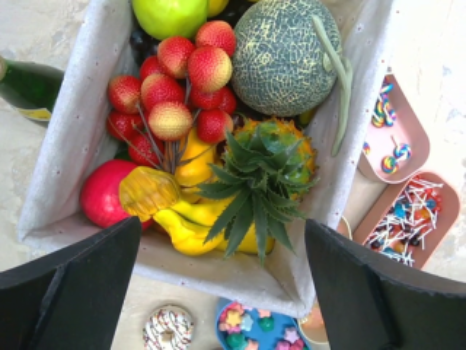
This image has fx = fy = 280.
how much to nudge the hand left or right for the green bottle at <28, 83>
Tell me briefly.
From here, 18.1 cm left.
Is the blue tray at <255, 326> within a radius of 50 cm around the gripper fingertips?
Yes
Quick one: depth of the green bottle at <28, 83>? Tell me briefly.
25.5 cm from the camera.
